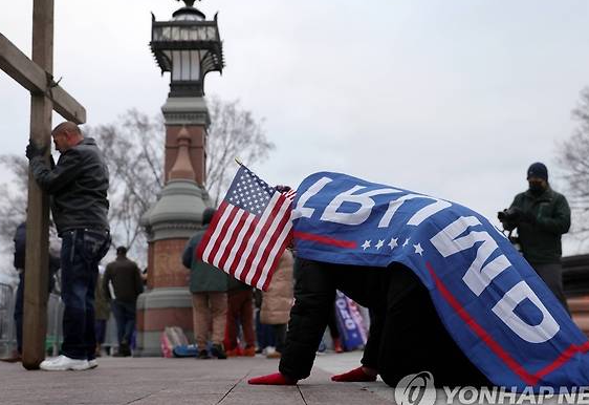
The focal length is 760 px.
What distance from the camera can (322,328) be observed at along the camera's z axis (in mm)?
3647

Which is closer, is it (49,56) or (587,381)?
(587,381)

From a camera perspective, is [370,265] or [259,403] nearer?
[259,403]

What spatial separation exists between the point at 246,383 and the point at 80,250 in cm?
208

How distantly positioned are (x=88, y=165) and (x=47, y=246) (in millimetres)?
892

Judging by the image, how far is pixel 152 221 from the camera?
14.2m

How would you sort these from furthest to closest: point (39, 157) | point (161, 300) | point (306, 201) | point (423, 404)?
point (161, 300)
point (39, 157)
point (306, 201)
point (423, 404)

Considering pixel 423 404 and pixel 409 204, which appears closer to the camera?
pixel 423 404

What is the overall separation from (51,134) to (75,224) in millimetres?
839

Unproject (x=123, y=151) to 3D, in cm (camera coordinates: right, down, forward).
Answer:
(-646, -192, 2868)

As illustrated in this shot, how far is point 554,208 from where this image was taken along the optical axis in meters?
6.48

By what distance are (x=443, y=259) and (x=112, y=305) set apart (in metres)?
9.54

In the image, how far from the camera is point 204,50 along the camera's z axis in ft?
52.5

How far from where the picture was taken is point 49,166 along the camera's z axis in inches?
234

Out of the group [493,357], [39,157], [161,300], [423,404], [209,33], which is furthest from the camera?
[209,33]

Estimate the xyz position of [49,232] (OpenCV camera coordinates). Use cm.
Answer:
(-207, 25, 645)

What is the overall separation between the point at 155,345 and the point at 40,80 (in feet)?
26.9

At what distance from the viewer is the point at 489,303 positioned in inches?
136

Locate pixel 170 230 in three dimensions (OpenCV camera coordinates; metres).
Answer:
(-2.29, 0.51, 14.06)

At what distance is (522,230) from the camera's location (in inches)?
260

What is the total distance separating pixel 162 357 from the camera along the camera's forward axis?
40.8ft

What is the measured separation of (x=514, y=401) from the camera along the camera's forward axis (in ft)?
9.62

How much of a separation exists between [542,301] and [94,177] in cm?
353
